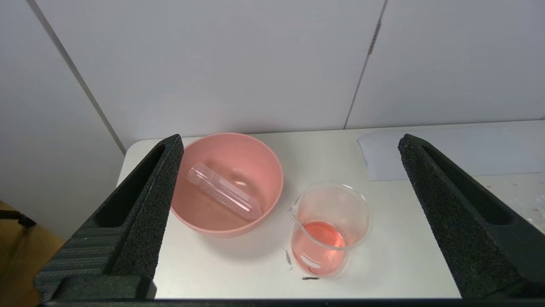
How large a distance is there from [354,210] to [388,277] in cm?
10.9

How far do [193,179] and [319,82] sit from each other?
0.781 feet

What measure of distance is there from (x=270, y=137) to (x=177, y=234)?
22.2cm

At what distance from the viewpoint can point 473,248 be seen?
0.243 ft

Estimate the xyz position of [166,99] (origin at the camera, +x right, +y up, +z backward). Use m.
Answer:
(-0.157, 0.079, -0.416)

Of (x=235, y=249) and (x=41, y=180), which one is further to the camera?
(x=41, y=180)

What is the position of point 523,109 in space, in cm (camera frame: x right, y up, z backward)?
(47.3, 7.8, -50.8)

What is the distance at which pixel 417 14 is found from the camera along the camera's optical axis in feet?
1.153

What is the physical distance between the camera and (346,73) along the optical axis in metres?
0.416

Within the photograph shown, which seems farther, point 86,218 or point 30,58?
point 86,218

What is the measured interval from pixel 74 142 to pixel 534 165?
0.793 m

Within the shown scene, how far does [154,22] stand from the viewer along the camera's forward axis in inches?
12.74

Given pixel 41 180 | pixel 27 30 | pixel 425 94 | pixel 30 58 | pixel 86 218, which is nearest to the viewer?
pixel 27 30

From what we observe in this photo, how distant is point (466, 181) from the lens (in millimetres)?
87

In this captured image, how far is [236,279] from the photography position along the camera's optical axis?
348 millimetres

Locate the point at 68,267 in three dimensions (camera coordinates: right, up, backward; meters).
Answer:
(-0.045, -0.026, -0.061)

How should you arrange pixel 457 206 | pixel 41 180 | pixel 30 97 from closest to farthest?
pixel 457 206, pixel 30 97, pixel 41 180

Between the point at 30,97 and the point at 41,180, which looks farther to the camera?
the point at 41,180

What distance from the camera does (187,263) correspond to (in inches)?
14.20

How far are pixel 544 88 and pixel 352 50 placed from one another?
37.1 cm

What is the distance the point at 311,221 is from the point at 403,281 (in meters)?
0.137

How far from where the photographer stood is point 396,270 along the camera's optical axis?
14.00 inches

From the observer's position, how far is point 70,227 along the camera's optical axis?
835 mm
